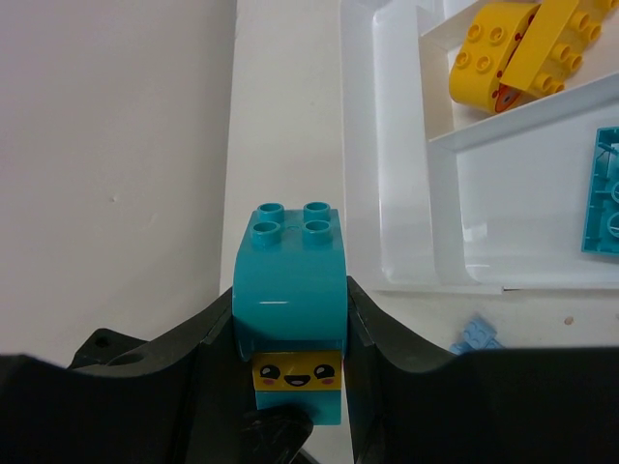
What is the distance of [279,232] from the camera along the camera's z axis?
0.408 feet

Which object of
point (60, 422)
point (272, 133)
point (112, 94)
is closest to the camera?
point (60, 422)

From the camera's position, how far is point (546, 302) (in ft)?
0.762

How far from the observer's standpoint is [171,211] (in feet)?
2.246

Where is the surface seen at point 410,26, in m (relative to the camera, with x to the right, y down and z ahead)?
(0.085, -0.180, 0.326)

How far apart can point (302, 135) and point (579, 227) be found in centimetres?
32.0

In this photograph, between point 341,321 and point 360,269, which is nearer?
point 341,321

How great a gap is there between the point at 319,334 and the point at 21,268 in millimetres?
625

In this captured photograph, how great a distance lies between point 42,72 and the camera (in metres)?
0.566

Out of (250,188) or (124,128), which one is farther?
(124,128)

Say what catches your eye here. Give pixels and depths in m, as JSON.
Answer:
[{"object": "yellow face brick", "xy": [295, 371], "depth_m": 0.122}]

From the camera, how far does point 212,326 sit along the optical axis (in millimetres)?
94

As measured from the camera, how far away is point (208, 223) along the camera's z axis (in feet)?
2.377

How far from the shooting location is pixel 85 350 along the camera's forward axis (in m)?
0.193

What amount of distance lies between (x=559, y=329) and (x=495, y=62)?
16.2cm

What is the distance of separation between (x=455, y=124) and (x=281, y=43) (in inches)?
12.86

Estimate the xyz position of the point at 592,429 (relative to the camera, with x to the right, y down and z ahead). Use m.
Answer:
(0.022, 0.015, 0.029)

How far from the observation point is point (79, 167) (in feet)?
1.964
